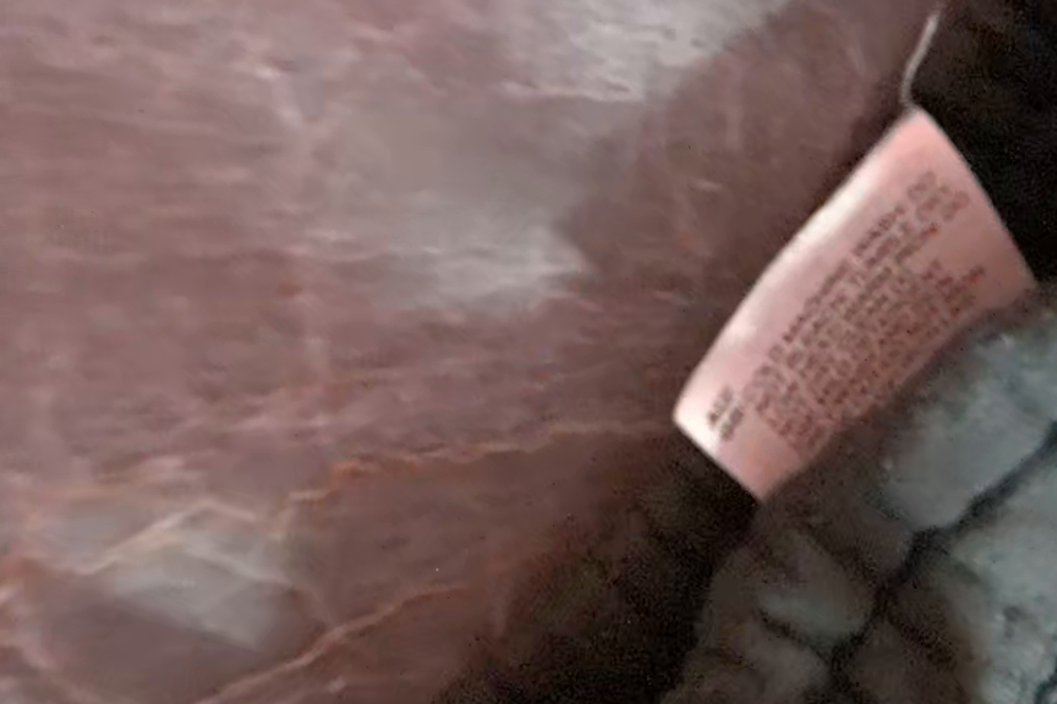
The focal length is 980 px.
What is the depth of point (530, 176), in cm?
9.1
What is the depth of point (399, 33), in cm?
8.2
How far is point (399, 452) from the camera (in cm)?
9.2
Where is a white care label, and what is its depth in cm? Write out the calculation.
Position in the image: (895, 263)
Edges: (681, 426), (983, 189)
Size in pixels = sqrt((983 - 681)^2 + (426 - 189)^2) = 384 px
True size ≈ 4.0 cm
Distance = focal length * true size / size in pixels = 980 * 4.0 / 384 = 10.2 cm
